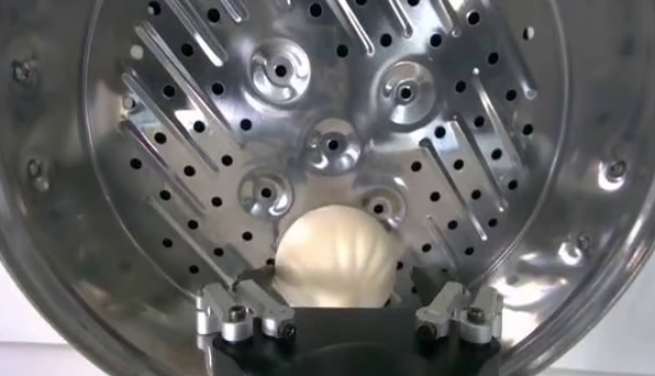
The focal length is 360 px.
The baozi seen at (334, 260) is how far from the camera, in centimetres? Around 22.6cm.
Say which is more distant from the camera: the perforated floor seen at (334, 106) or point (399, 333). The perforated floor seen at (334, 106).
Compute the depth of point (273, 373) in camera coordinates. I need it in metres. Around 0.124m.
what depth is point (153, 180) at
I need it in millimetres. Around 217mm.
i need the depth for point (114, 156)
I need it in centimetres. Around 20.7cm.
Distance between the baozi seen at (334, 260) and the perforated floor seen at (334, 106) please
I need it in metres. Around 0.094m.
